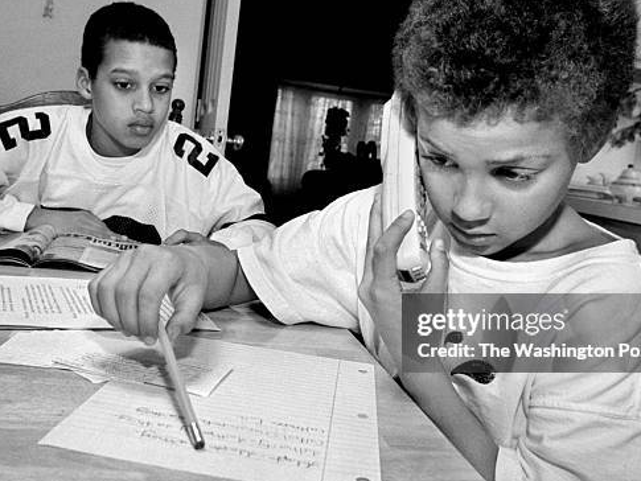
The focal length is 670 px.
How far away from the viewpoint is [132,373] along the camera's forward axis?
21.5 inches

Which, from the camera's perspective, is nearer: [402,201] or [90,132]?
[402,201]

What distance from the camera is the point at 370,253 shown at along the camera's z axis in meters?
0.77

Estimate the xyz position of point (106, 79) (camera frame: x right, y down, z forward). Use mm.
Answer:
(-505, -379, 1577)

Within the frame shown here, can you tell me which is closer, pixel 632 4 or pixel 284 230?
pixel 632 4

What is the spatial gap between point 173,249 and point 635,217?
183 cm

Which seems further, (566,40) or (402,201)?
(402,201)

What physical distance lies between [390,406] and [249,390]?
0.38ft

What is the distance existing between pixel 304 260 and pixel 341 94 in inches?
151

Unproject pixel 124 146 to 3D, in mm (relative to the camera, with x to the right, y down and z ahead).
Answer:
(-472, -228, 1615)

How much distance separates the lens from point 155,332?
0.56 meters

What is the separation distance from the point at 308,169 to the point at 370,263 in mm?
3947

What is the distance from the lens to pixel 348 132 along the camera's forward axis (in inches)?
181

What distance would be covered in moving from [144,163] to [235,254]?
0.84 meters

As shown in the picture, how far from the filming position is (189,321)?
62 cm

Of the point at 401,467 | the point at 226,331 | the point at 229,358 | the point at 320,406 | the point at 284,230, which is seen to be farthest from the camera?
the point at 284,230

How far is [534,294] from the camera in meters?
0.68

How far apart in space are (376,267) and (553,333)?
18 centimetres

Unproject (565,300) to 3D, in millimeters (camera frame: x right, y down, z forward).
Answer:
(231, 57, 628)

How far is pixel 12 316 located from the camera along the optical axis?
66 centimetres

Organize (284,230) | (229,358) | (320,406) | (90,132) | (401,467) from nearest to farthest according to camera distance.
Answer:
(401,467)
(320,406)
(229,358)
(284,230)
(90,132)

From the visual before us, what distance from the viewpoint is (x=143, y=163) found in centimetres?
163

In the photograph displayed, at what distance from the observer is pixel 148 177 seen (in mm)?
1638
